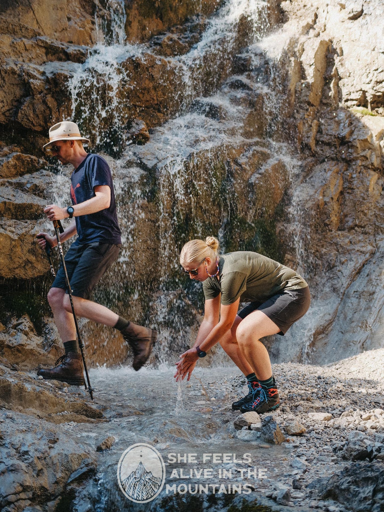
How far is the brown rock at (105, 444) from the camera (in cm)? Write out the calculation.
Edge pixels: (98, 451), (113, 436)
Physical span ≈ 13.5 cm
Span in the image = √((113 − 98)² + (451 − 436)²) = 21 px
Focal length ≈ 450 px
Distance from the camera = focal length × physical span / span in the image = 450 × 13.5 / 21 = 289.3 cm
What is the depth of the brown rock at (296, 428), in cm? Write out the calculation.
Edge pixels: (284, 428), (305, 428)
Physical span ≈ 15.3 cm
Span in the image = 305 − 284 = 21 px
Distance from the camera = focal length × physical span / span in the image = 450 × 15.3 / 21 = 327.9 cm
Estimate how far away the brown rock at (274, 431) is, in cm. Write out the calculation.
Edge pixels: (271, 415), (271, 443)
Physical span ≈ 18.9 cm
Span in the image = 443 − 415 = 28 px
Distance from the camera = focal length × physical span / span in the image = 450 × 18.9 / 28 = 303.8 cm
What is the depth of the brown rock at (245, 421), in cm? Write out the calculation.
Edge pixels: (233, 425), (259, 416)
Physical span ≈ 20.7 cm
Span in the image = √((259 − 233)² + (425 − 416)²) = 28 px
Distance from the camera = focal length × physical span / span in the image = 450 × 20.7 / 28 = 332.7 cm
